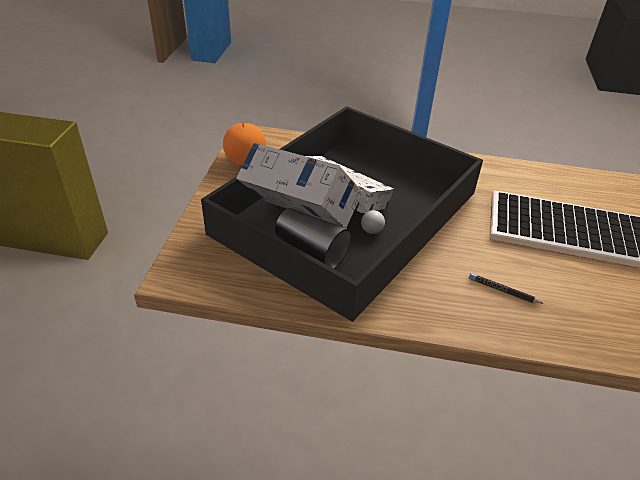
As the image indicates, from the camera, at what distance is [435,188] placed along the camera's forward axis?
1049mm

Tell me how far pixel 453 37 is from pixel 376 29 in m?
0.508

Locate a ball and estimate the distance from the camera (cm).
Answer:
(373, 222), 91.8 cm

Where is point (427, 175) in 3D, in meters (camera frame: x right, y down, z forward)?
(0.208, -0.125, 1.080)

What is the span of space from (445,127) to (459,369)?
146.0cm

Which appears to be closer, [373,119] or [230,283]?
[230,283]

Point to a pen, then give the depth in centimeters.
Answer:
(504, 288), 85.2 centimeters

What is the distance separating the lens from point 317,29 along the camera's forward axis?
3.681 m

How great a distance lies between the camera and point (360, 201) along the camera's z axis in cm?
91.5

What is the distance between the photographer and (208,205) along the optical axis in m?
0.880

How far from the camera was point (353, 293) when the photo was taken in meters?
0.767

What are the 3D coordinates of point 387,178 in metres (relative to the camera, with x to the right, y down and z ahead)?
(0.129, -0.118, 1.068)

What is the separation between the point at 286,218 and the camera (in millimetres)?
875

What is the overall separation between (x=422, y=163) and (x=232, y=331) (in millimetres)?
961

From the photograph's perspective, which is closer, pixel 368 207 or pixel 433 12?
pixel 368 207

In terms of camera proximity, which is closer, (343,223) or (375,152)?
(343,223)

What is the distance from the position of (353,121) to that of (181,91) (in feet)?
6.858

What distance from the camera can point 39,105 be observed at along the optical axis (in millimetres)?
2813

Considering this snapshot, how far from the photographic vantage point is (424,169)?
1080 millimetres
